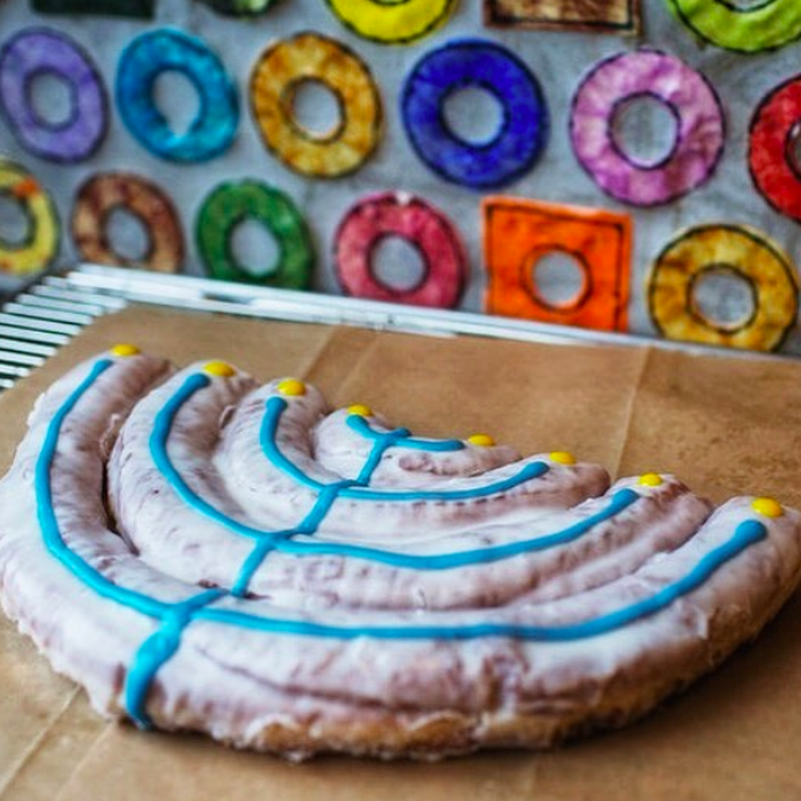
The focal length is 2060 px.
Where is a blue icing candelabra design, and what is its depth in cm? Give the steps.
Location: (310, 525)
Edges: (41, 519), (758, 541)
Apparent size = √((758 − 41)² + (541 − 519)²) = 717 px
Physical size ≈ 25.0 cm
Depth = focal length × physical size / apparent size = 2060 × 25.0 / 717 = 71.8 cm
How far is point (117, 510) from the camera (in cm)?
77.0
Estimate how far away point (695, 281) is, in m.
0.905
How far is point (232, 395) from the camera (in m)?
0.832
